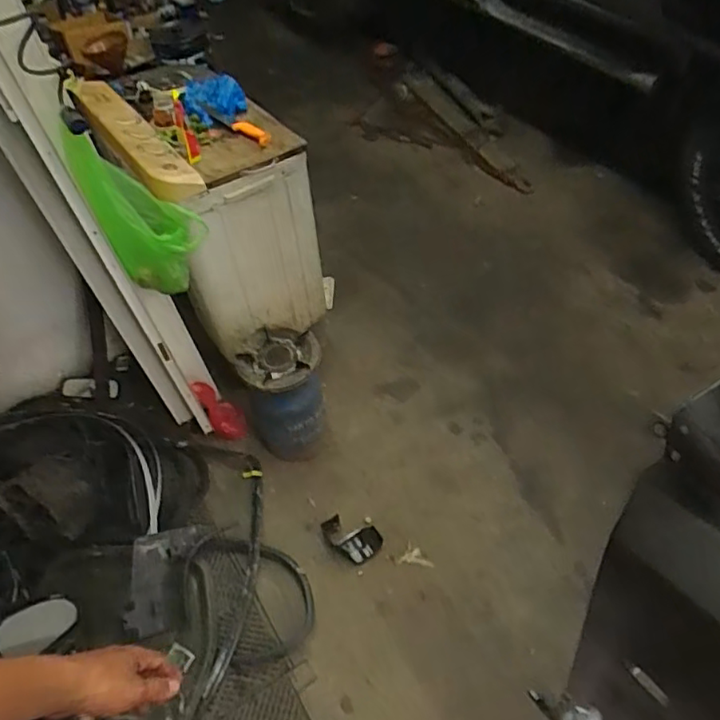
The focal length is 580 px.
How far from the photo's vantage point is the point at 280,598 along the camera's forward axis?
1.381 metres

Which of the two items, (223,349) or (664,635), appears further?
(223,349)

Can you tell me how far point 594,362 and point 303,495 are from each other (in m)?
1.105

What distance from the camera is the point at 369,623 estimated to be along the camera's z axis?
4.442ft

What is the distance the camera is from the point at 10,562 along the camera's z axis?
140.5cm

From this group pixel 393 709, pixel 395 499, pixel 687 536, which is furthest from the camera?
pixel 395 499

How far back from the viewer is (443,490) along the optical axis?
1.537m

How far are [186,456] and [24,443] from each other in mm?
446

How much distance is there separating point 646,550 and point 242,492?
1.179 meters

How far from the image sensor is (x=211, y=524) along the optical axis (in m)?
1.508

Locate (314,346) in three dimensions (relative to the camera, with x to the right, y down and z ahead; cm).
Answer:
(-11.7, -3.3, 146.5)

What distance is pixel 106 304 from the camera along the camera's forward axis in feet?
4.418

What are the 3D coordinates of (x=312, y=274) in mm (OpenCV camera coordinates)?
(-134, -242, 1629)

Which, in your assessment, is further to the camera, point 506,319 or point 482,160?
point 482,160

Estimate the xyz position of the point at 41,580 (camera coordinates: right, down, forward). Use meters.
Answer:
(-0.755, 0.524, 1.368)

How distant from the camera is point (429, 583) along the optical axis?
55.36 inches

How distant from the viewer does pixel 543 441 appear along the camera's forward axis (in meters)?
1.550

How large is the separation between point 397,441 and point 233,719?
0.776 m

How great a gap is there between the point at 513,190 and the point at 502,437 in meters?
1.284

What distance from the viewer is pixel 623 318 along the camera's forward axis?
1.916m

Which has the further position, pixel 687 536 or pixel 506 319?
pixel 506 319

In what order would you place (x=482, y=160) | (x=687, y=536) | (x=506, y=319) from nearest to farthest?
1. (x=687, y=536)
2. (x=506, y=319)
3. (x=482, y=160)

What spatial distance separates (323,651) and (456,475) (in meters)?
0.550
